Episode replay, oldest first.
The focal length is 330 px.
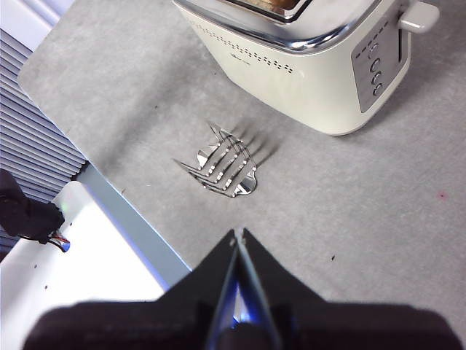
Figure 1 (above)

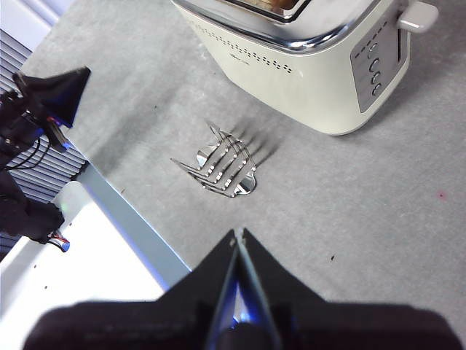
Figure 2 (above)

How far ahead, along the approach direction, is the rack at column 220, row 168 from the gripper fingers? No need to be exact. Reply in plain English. Around 35 cm forward.
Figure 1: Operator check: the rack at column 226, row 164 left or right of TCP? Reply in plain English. Left, that's it.
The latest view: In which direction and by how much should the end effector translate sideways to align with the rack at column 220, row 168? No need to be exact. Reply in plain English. Should be 3 cm left.
